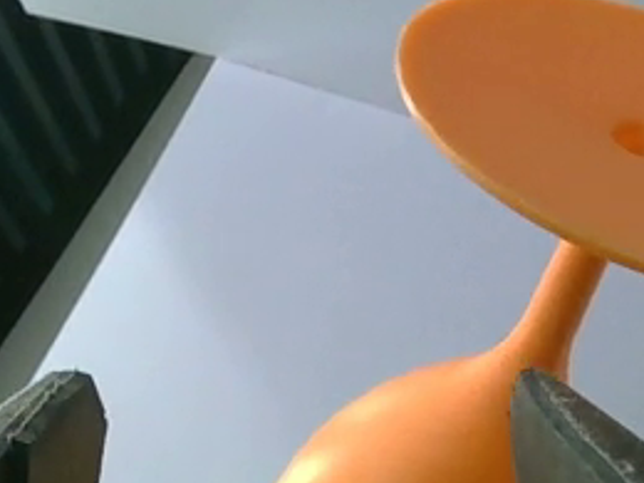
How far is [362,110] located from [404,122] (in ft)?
0.179

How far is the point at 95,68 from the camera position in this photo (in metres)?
3.473

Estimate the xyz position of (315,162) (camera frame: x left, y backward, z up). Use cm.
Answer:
(0.7, -115.3, 9.3)

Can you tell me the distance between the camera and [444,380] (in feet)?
0.581

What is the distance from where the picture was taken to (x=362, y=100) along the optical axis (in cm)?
115.5

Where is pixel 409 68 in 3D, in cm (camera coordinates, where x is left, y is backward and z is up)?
(-1.2, -12.8, 2.3)

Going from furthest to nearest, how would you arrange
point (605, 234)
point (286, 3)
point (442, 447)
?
point (286, 3) → point (442, 447) → point (605, 234)

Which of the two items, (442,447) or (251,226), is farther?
(251,226)

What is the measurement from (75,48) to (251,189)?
7.845 feet

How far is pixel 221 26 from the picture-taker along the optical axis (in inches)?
44.95

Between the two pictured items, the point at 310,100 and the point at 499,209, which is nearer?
the point at 499,209

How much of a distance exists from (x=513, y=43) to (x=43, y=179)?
3435mm

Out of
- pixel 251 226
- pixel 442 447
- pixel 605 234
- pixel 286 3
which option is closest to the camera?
pixel 605 234

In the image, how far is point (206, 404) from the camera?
3.365 ft

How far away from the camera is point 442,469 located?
0.552 ft

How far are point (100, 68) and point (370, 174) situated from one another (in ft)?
8.446

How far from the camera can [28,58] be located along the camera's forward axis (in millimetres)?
3154

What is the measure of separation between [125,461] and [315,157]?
0.411 meters

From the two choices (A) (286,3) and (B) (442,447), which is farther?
(A) (286,3)

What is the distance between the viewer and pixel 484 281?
1046mm

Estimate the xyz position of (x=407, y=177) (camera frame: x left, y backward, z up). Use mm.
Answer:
(-99, -1123, 74)

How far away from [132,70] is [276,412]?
2.870m

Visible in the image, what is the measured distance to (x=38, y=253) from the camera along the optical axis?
3524mm
